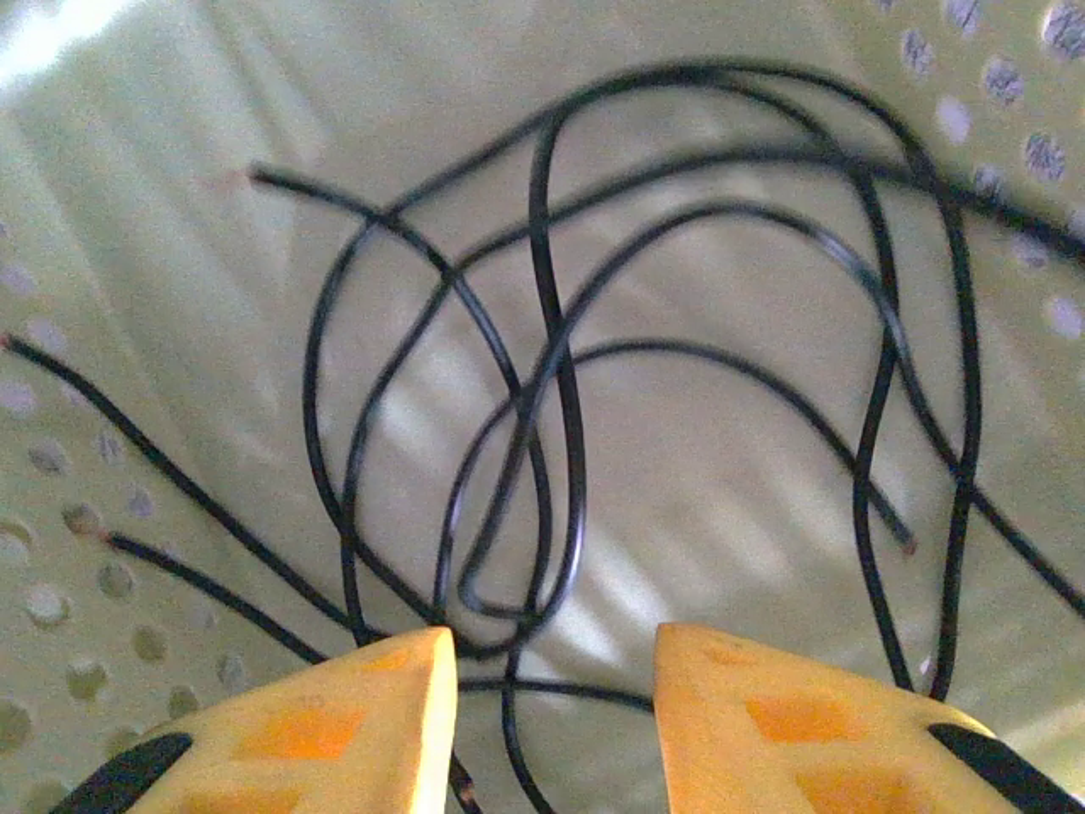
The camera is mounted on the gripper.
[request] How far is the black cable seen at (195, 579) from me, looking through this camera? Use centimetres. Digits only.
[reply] 15.2
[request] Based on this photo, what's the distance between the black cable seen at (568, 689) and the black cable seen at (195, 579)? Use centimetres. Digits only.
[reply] 9.2
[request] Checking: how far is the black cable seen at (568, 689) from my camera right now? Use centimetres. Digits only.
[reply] 16.1
